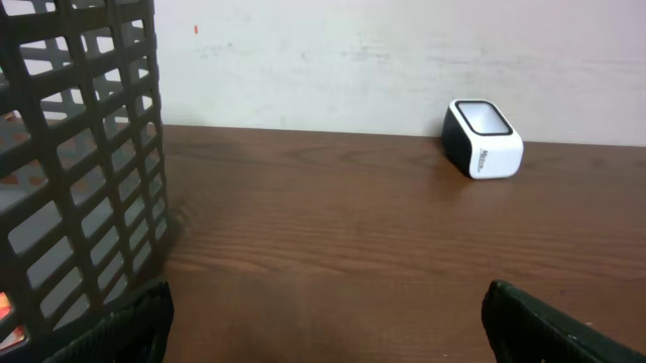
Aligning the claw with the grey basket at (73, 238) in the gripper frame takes 136mm left and 32mm down.
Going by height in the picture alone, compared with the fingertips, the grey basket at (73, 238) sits higher.
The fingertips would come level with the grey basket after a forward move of 73mm.
